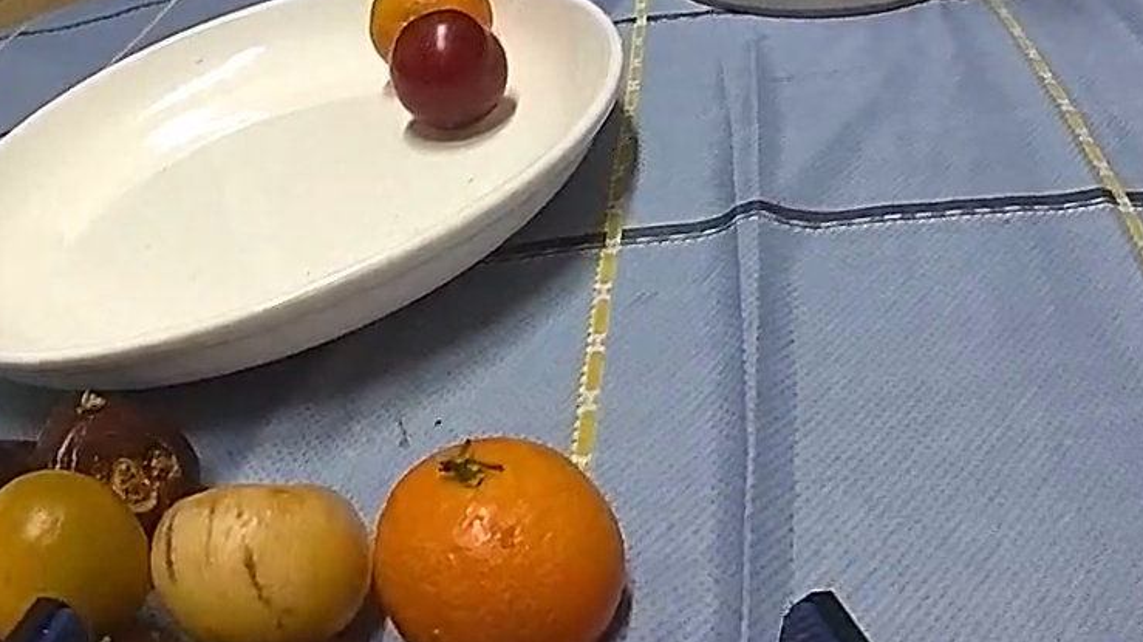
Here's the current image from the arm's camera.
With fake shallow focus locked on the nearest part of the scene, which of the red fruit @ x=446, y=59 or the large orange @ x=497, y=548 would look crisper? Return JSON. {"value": "the large orange"}
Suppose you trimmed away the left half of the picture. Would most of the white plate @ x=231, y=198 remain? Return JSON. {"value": "no"}
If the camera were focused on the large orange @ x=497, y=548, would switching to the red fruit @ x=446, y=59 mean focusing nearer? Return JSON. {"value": "no"}
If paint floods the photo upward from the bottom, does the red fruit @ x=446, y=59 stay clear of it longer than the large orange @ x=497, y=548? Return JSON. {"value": "yes"}
